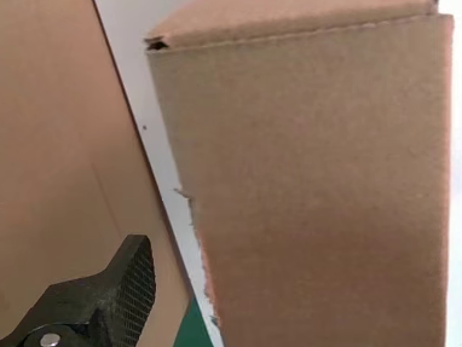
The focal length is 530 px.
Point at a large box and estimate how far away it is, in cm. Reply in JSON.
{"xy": [300, 59], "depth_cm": 9.1}
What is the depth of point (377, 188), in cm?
10.2
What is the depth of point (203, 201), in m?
0.107
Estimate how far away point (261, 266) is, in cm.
11.4
